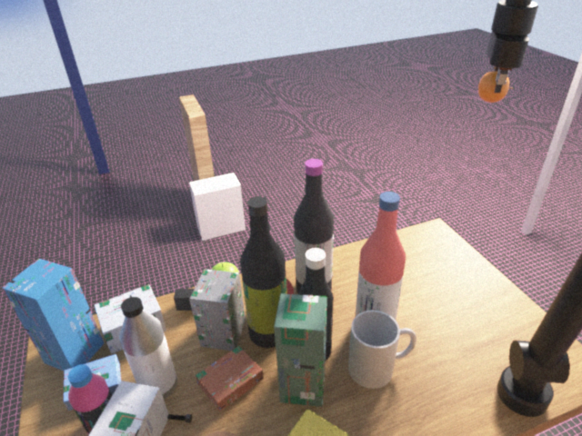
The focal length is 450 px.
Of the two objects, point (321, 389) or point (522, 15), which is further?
point (522, 15)

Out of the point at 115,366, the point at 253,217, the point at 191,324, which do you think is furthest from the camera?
the point at 191,324

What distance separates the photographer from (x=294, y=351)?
0.66 metres

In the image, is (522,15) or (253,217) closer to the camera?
(253,217)

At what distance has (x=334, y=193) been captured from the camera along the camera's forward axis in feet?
9.45

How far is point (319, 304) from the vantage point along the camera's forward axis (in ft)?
2.18

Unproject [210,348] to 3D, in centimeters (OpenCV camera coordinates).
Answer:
(-14.9, 24.2, 83.8)

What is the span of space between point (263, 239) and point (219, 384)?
25.5cm

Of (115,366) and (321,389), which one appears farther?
(115,366)

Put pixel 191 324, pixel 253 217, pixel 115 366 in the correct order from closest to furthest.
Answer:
1. pixel 253 217
2. pixel 115 366
3. pixel 191 324

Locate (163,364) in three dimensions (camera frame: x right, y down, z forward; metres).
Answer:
(-0.203, 0.234, 0.719)

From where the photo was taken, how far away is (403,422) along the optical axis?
712 millimetres

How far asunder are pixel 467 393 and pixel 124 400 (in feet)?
1.79

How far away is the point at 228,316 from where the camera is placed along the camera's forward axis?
0.78 m

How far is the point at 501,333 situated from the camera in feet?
2.77

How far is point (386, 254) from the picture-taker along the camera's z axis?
72.0 cm

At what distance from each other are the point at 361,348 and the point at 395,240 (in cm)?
17.9

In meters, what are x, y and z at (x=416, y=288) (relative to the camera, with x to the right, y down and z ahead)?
(0.264, 0.148, 0.947)

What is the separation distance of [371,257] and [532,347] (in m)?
0.27

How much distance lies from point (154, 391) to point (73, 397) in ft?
0.36

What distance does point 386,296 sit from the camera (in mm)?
762

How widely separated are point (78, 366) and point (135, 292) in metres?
0.23

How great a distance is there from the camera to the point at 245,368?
0.77 m
